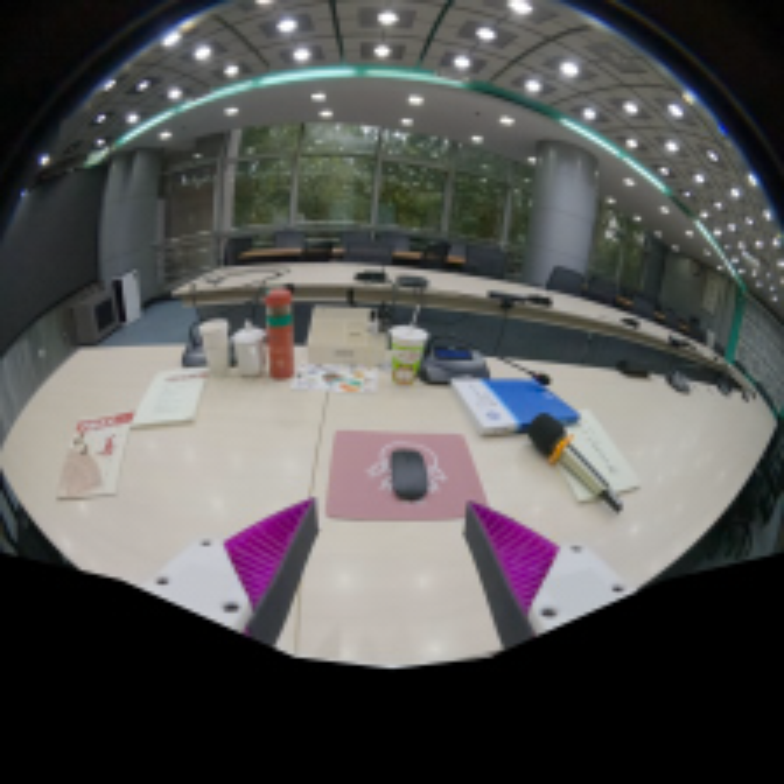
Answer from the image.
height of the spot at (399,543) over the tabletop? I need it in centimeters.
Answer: 0.0 cm
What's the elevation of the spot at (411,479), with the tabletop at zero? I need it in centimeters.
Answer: 1.5 cm
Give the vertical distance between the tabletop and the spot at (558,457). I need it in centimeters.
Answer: 2.4 cm
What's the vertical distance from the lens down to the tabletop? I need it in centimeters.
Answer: 38.6 cm
